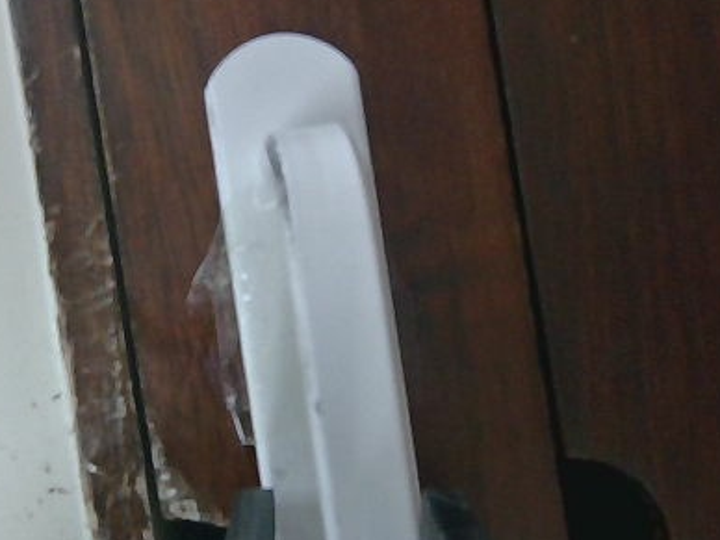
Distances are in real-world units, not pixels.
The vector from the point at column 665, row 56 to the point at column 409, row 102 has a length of 5.4 centimetres.
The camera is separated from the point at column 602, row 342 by 17.8 centimetres.
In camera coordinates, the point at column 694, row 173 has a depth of 18.3 centimetres.
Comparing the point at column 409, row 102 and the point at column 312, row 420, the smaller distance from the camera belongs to the point at column 312, row 420.
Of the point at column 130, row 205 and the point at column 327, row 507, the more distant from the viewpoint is the point at column 130, row 205.
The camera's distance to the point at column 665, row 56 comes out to 18.4 centimetres.
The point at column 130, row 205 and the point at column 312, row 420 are 6.1 centimetres apart.
